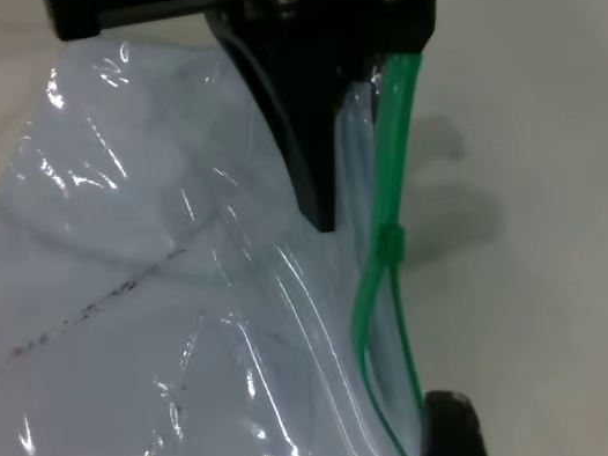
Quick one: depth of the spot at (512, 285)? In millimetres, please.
Maybe 318 mm.
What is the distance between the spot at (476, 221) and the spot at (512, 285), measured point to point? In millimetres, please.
They're about 34 mm apart.
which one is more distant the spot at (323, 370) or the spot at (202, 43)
That's the spot at (202, 43).
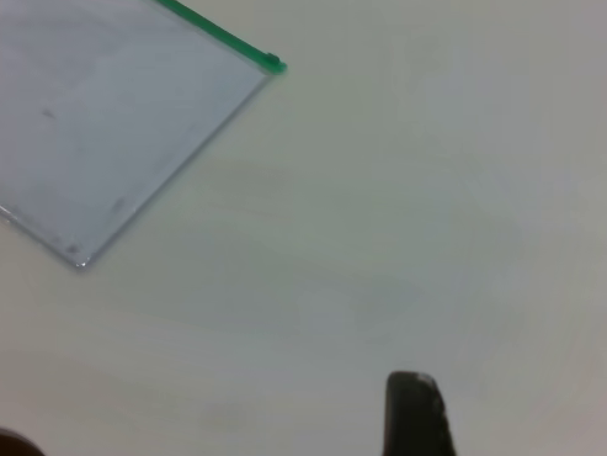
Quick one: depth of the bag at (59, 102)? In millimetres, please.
Maybe 554 mm.
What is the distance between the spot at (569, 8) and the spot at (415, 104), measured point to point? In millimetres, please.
They're about 188 mm apart.
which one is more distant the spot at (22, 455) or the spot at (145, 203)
That's the spot at (145, 203).
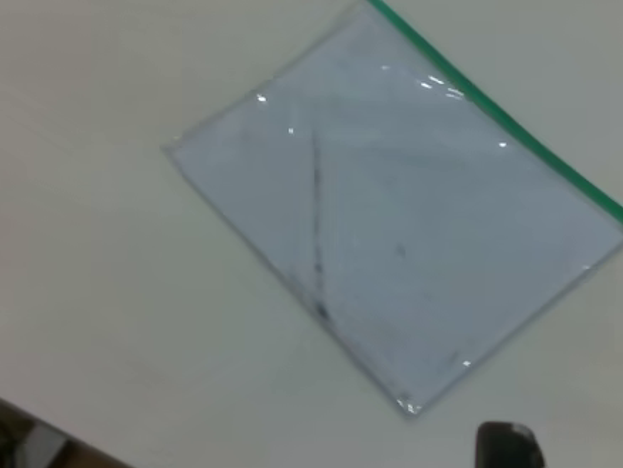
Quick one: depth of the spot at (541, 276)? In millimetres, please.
Maybe 608 mm.
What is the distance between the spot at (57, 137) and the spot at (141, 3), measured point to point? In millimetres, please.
They're about 158 mm apart.
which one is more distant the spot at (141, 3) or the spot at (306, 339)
That's the spot at (141, 3).
